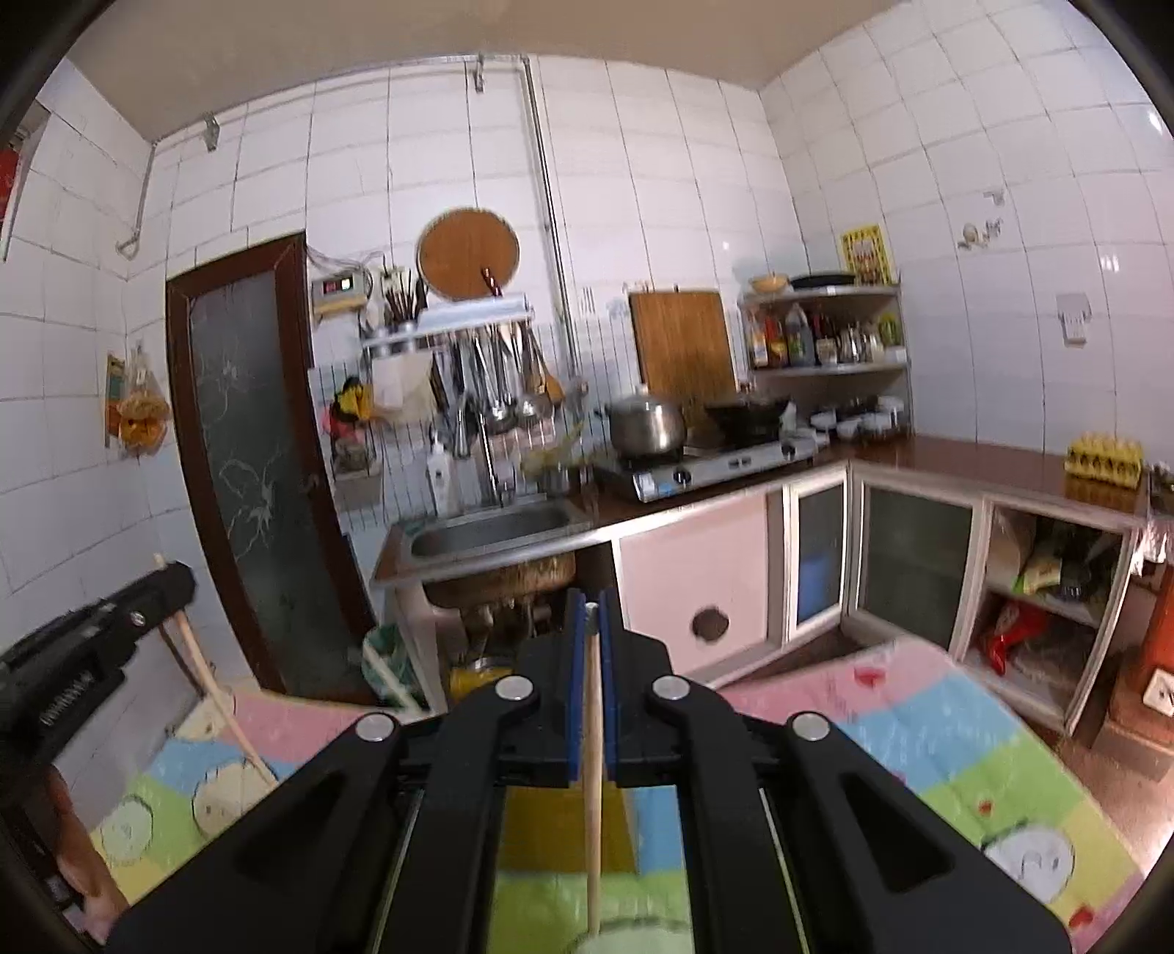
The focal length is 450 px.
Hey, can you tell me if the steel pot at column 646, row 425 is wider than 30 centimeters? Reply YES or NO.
NO
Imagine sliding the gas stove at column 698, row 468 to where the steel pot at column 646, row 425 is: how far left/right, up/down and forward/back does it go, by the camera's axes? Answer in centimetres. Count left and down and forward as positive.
(+14.9, -12.8, +4.9)
